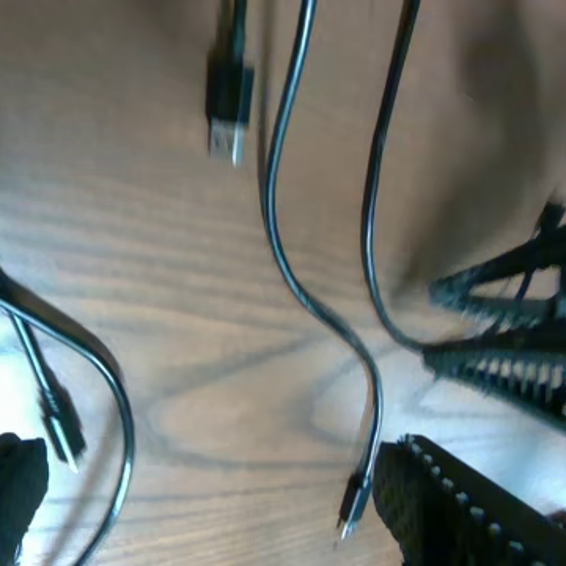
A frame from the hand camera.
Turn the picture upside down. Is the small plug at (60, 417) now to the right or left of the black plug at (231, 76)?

right

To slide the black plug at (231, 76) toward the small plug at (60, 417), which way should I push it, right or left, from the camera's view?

left

